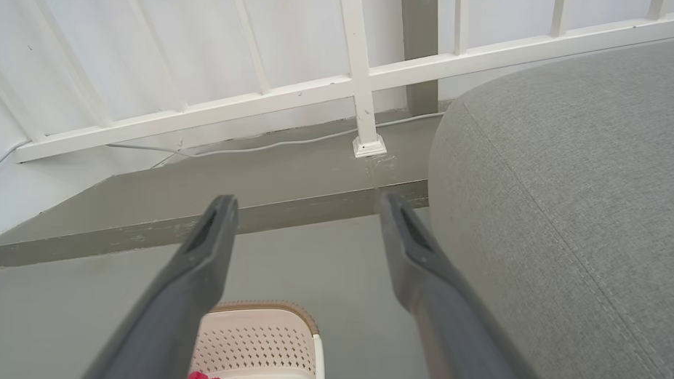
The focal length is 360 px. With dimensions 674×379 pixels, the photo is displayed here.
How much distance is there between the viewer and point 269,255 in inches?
28.93

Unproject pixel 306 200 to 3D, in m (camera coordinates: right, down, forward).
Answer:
(-0.065, 0.023, 0.750)

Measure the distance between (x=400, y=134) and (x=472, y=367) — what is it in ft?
2.775

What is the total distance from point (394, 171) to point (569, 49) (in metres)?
0.406

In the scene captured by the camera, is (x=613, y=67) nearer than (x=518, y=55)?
Yes

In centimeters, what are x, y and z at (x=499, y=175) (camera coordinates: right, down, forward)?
(15.1, -1.3, 35.3)

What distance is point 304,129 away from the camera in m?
1.002

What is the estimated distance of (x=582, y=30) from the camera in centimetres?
72.4

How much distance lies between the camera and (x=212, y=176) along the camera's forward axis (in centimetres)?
88.0

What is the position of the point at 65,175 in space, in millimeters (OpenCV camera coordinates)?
(-735, -36, 883)

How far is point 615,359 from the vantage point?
0.727 ft

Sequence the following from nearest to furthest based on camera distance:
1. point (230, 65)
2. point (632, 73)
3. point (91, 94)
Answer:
point (632, 73) → point (91, 94) → point (230, 65)

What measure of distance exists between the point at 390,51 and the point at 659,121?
0.725m

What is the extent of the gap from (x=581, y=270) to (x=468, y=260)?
0.144 m

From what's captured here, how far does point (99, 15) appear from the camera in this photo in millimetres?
828

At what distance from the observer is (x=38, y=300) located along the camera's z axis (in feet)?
2.377

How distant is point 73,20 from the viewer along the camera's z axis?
0.825 metres

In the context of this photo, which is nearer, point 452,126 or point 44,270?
point 452,126

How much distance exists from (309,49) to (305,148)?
26.7 centimetres

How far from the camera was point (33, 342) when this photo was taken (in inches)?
25.29

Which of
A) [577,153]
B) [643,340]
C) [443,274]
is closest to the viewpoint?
[443,274]

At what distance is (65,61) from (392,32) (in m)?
0.766

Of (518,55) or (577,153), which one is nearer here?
(577,153)
